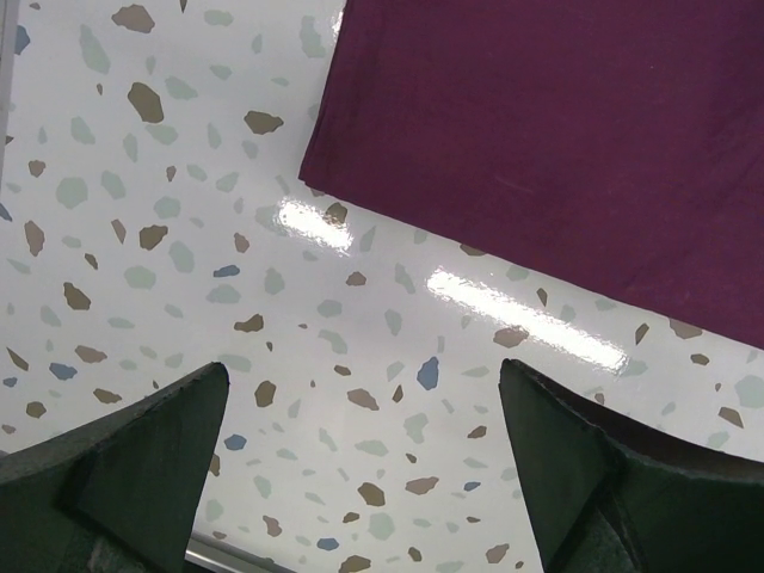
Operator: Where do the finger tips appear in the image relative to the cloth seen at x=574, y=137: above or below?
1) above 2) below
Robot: 2
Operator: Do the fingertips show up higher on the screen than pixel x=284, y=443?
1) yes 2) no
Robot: 1
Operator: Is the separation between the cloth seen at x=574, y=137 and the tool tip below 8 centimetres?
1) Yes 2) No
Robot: 2
